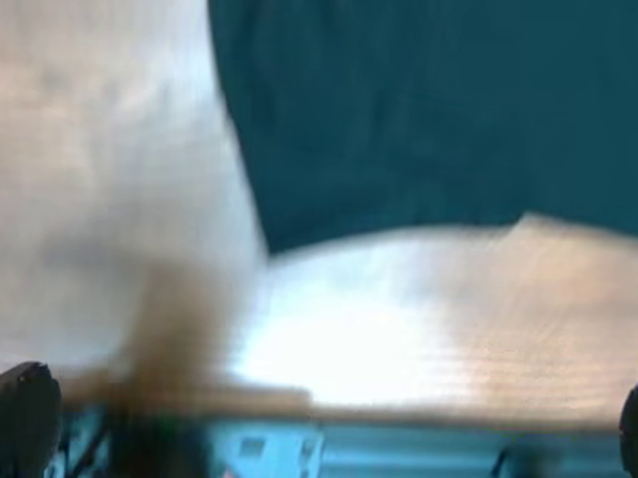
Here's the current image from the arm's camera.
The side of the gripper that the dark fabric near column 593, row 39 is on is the right.
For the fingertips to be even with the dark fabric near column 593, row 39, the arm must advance 33.3 centimeters.
